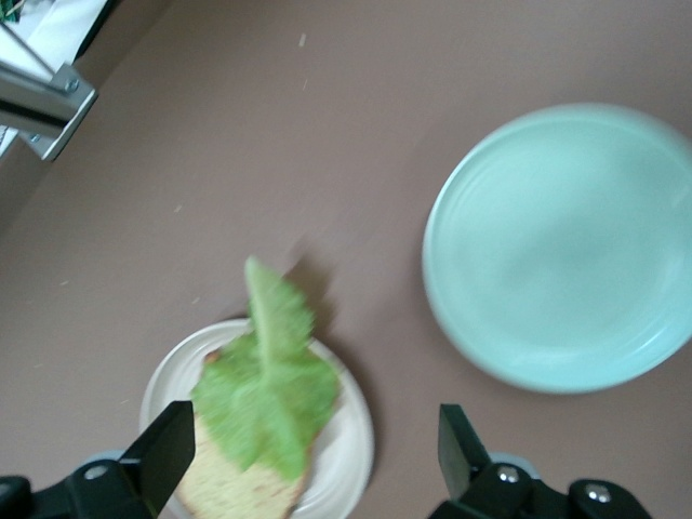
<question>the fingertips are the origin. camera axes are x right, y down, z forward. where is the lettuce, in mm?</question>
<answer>[-53, 43, 158]</answer>
